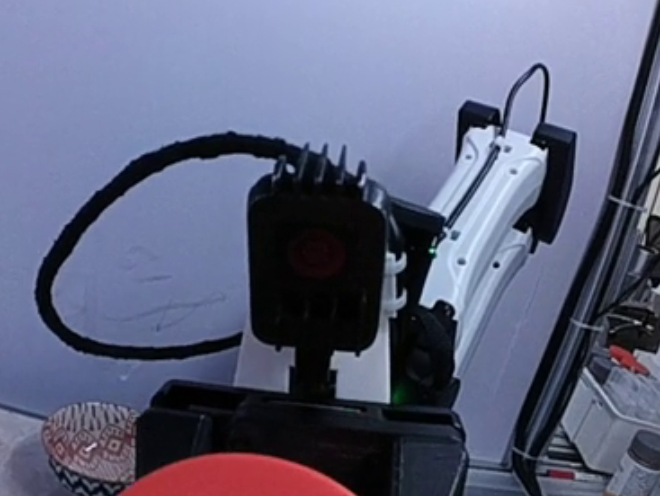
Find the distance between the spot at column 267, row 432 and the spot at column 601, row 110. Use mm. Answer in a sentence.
The 3D distance between the spot at column 267, row 432 and the spot at column 601, row 110 comes to 597 millimeters.
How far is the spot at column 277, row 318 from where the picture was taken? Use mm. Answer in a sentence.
As far as I can tell, the spot at column 277, row 318 is 169 millimeters from the camera.
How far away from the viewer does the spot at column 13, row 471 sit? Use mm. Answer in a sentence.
As far as I can tell, the spot at column 13, row 471 is 494 millimeters from the camera.
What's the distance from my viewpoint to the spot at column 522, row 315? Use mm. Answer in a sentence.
The depth of the spot at column 522, row 315 is 698 millimeters.
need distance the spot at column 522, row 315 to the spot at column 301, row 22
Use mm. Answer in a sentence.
Between the spot at column 522, row 315 and the spot at column 301, row 22, the distance is 398 millimeters.
